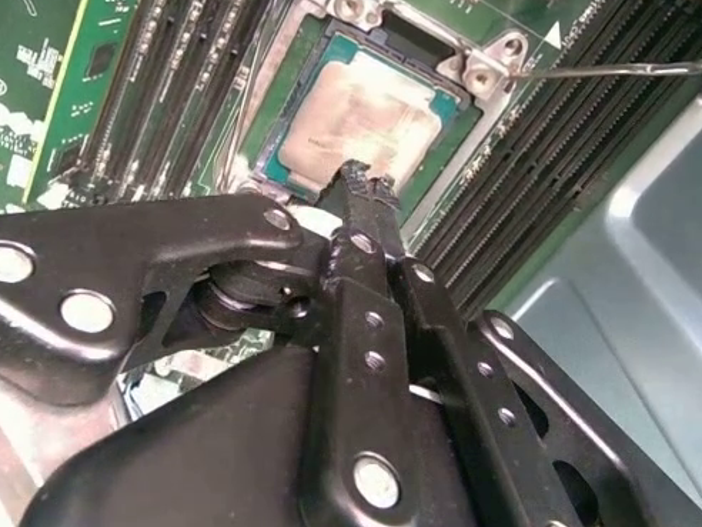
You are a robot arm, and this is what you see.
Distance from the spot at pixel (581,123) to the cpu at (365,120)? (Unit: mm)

approx. 73 millimeters

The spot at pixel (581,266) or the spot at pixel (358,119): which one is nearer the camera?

the spot at pixel (358,119)

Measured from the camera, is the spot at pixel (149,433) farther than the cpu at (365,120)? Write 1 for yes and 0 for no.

0

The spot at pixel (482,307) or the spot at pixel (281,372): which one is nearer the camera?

the spot at pixel (281,372)

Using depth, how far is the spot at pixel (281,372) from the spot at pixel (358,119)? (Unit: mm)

approx. 115 millimeters

